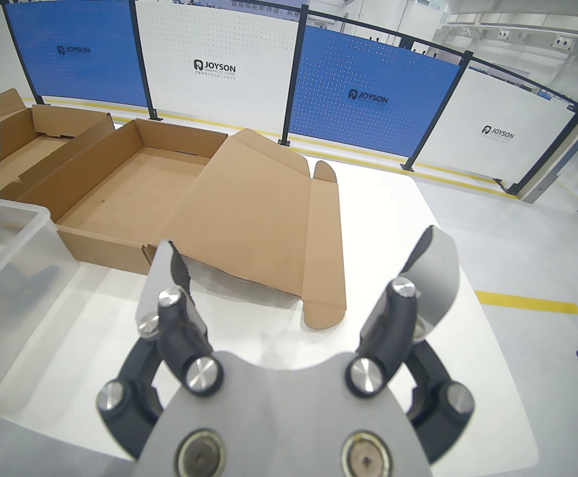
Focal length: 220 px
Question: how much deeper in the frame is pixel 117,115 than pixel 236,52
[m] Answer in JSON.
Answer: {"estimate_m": 0.33}

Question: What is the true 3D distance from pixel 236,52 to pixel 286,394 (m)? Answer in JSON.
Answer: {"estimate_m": 2.54}

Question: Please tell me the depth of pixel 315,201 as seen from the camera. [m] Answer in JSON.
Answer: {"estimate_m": 0.45}

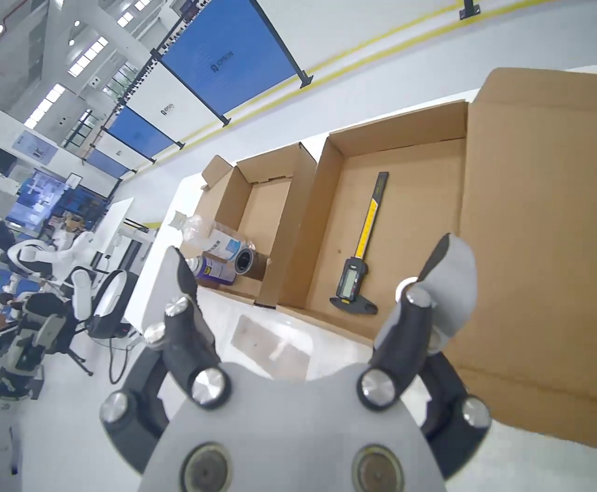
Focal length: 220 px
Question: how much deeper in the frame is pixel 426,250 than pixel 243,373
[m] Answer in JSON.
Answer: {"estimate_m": 0.23}

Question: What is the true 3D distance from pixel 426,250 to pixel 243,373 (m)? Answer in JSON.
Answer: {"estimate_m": 0.30}

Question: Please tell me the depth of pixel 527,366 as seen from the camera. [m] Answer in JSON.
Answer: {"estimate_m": 0.17}

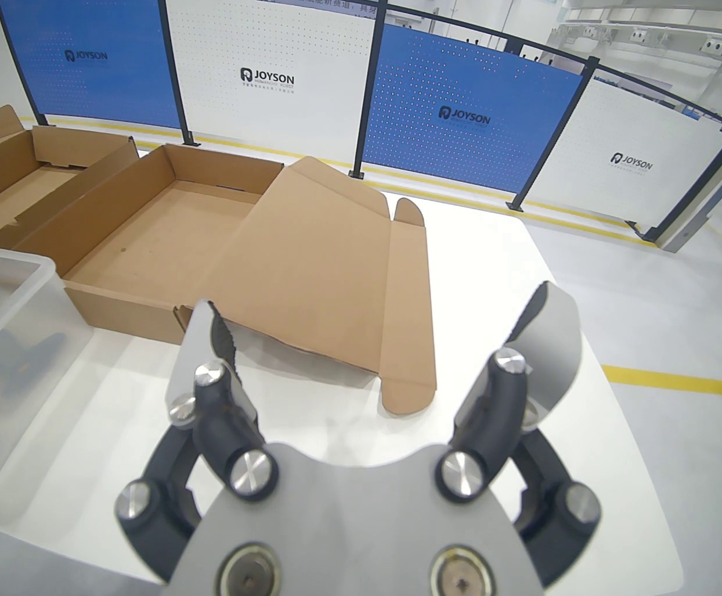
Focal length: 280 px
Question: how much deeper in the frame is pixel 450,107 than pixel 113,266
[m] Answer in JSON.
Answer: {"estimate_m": 1.64}

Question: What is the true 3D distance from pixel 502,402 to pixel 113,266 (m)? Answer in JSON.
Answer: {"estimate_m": 0.45}

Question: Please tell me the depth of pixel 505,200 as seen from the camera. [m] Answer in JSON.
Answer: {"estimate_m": 2.51}

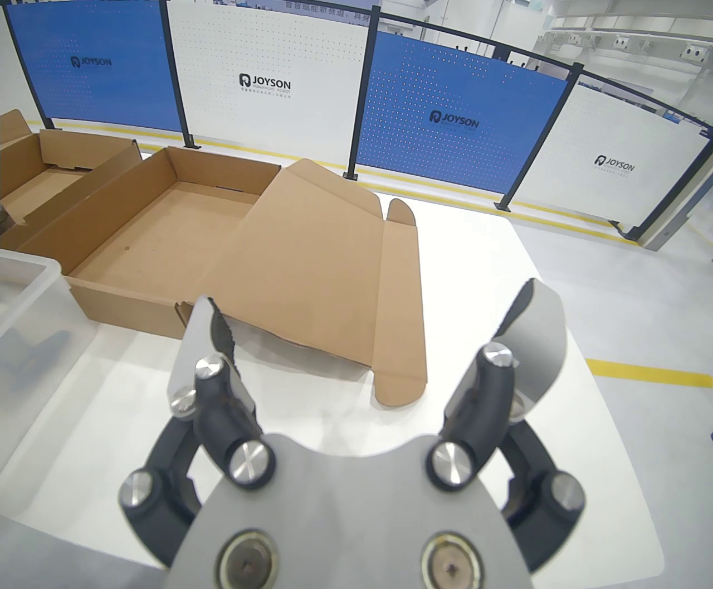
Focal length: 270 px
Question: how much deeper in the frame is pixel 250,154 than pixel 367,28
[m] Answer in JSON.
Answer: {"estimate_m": 0.61}

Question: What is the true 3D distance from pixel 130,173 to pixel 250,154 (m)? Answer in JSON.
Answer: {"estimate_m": 2.25}

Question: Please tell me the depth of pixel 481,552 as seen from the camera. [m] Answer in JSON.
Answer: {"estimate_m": 0.05}

